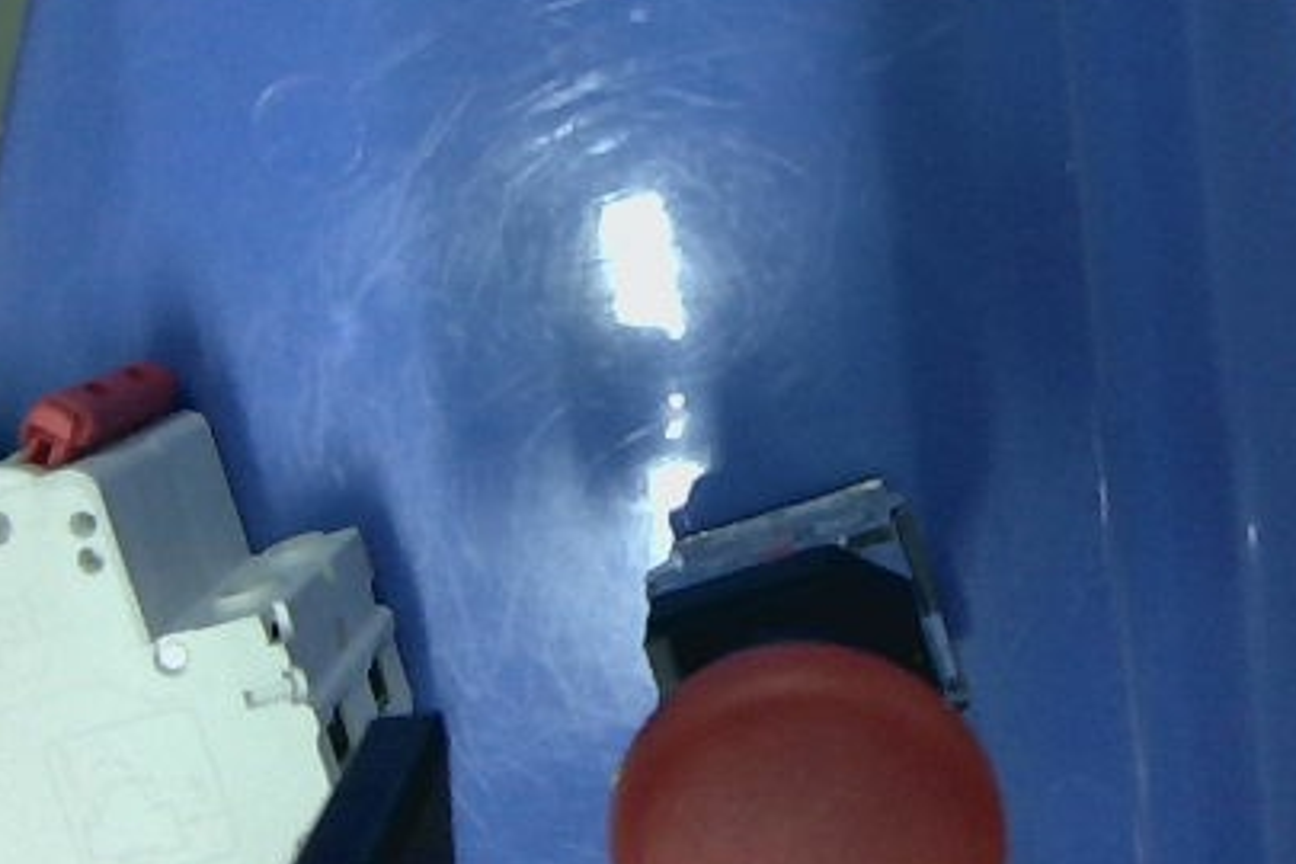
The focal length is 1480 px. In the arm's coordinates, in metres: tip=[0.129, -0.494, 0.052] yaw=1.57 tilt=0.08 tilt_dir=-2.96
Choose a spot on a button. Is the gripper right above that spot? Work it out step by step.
Button: pixel (811, 830)
Spot straight below the gripper: (882, 745)
Offset right in the picture ≈ -0.008 m
Offset up in the picture ≈ -0.001 m
Picture right, in the arm's axes = (cos(yaw), sin(yaw)) = (cos(1.57), sin(1.57)) = (0.001, 1.000)
Picture up, in the arm's axes = (-sin(yaw), cos(yaw)) = (-1.000, 0.001)
Move = offset right × picture right + offset up × picture up = -0.008 × (0.001, 1.000) + (-0.001) × (-1.000, 0.001) = (0.001, -0.008) m
Target = tip + move = (0.129, -0.494) + (0.001, -0.008) = (0.130, -0.502) m
Length of the move = √(0.001² + (-0.008)²) = 0.008 m
Lined up (within 0.02 m)? 0.008 < 0.02, so yes
